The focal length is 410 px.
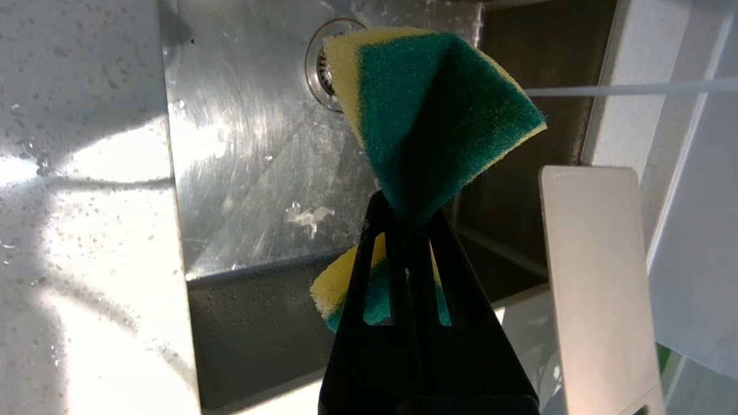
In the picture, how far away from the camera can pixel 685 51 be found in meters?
0.560

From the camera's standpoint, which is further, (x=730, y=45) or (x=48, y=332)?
(x=730, y=45)

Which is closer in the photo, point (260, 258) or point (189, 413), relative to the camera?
point (189, 413)

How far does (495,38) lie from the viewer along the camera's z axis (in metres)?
0.610

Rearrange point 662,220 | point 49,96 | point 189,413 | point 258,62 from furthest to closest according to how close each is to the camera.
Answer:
point 662,220 > point 258,62 > point 189,413 > point 49,96

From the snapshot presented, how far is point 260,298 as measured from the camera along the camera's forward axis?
0.492 meters

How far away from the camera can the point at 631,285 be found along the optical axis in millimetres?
539

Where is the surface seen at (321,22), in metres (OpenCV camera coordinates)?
(-0.057, -0.228, 0.502)

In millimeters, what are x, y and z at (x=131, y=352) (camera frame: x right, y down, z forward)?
(-148, 91, 249)

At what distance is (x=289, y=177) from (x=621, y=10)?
0.448 meters

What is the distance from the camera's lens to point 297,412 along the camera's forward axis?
14.14 inches

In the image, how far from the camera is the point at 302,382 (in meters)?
0.369

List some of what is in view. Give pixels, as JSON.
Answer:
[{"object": "sponge", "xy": [430, 119]}]

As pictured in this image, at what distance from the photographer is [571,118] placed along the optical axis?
0.522 m

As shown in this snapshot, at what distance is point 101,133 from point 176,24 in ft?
0.799

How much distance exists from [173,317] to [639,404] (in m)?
0.575

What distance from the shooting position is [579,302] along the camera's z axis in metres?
0.458

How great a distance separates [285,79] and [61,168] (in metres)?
0.321
